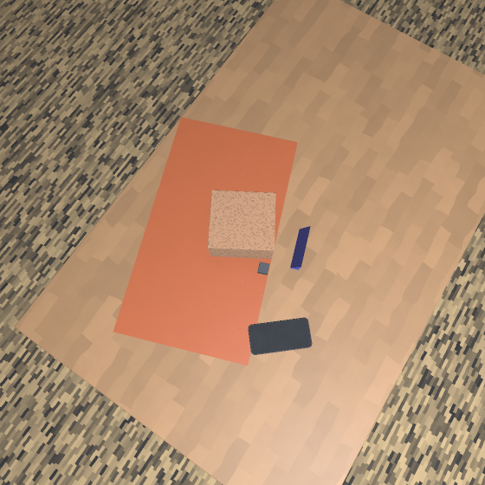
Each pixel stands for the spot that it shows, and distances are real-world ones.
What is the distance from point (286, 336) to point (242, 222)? 29 centimeters
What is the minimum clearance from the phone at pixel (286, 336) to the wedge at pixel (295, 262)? 12 centimeters
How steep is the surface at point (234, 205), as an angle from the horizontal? 0 deg
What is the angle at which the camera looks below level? 76 deg
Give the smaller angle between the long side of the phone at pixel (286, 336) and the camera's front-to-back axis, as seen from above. 82 deg
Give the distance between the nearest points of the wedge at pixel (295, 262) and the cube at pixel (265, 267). 5 centimeters
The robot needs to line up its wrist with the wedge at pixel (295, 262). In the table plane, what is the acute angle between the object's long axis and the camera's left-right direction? 75 deg
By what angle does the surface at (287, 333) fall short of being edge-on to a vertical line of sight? 90 deg
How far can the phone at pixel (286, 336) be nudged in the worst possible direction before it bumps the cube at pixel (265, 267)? 11 centimeters
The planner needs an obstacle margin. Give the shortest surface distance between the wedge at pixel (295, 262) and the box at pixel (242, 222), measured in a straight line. 5 centimeters
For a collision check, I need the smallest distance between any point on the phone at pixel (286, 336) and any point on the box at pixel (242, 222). 15 centimeters
